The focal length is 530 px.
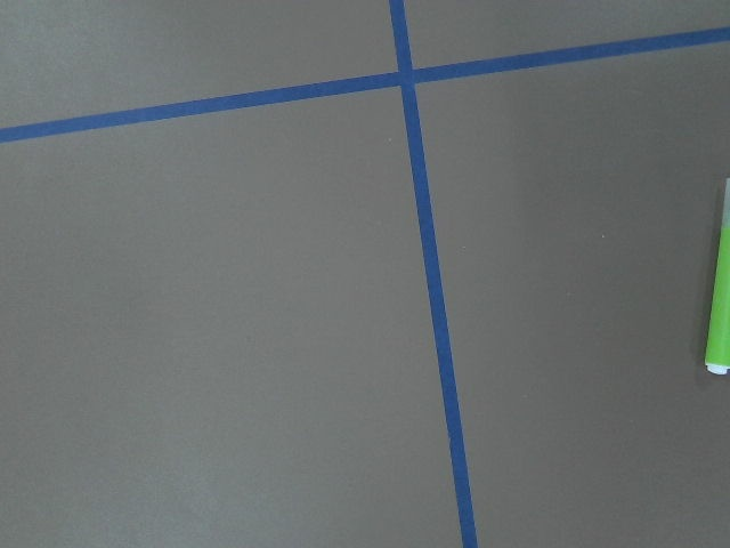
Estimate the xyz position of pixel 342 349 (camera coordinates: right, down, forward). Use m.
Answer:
(-0.016, 0.053, 0.379)

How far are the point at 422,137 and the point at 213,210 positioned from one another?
15.9cm

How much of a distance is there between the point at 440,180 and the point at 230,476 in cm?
26.0

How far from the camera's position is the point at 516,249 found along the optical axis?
37.6cm

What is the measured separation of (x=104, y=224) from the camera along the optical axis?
1.257 feet

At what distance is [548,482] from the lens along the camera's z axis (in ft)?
1.23

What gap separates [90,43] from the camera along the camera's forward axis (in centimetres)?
38.4

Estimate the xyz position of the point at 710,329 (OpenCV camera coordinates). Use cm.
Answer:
(23.7, 3.6, 36.2)

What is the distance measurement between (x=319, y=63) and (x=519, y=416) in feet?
0.95

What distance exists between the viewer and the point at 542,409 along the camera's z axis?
1.231ft

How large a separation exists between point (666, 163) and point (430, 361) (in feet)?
0.71

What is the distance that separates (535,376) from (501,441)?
52mm

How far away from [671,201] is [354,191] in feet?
0.73

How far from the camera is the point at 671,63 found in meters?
0.37

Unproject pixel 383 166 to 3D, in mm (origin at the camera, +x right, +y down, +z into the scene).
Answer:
(13, -79, 378)

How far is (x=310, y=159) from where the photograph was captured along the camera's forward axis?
1.245 ft

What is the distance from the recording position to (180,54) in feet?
1.25

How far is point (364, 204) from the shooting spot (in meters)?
0.38

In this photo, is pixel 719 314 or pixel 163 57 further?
pixel 163 57
